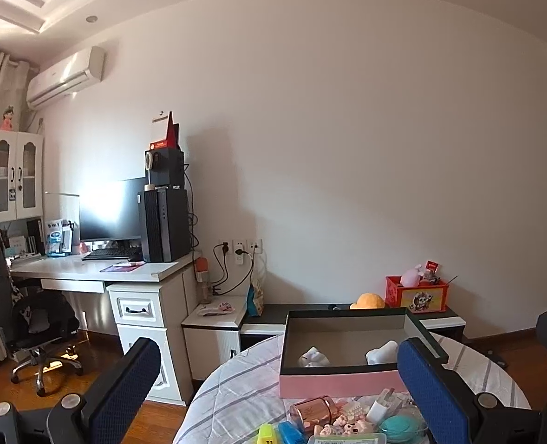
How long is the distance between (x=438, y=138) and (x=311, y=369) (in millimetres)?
1657

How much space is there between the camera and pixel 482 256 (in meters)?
1.506

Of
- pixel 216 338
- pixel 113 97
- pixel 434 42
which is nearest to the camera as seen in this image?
pixel 216 338

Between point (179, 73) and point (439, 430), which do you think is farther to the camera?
point (179, 73)

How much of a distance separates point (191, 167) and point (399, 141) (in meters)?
1.241

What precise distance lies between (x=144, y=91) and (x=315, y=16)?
4.062 ft

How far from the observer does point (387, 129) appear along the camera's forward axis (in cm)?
153.9

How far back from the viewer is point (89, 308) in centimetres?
185.3

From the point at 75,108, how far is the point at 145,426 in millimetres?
2237

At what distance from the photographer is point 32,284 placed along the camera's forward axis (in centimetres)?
128.6

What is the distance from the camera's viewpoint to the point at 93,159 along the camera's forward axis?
1.727 m

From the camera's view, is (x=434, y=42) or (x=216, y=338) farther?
(x=434, y=42)

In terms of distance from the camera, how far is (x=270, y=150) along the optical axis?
160.7cm

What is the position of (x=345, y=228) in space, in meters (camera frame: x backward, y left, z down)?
(-1.584, -0.407, 0.032)

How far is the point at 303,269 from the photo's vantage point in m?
1.617

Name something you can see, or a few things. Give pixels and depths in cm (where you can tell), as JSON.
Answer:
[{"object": "pink-sided open box", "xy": [344, 351], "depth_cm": 51.2}, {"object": "copper cup", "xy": [314, 411], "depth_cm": 30.5}, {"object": "office chair", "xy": [33, 318]}, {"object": "white desk", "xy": [98, 272], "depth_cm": 121.2}]

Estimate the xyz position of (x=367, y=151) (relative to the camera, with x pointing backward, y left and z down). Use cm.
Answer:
(-155.7, -53.3, -41.9)

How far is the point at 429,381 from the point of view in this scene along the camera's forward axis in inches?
2.92
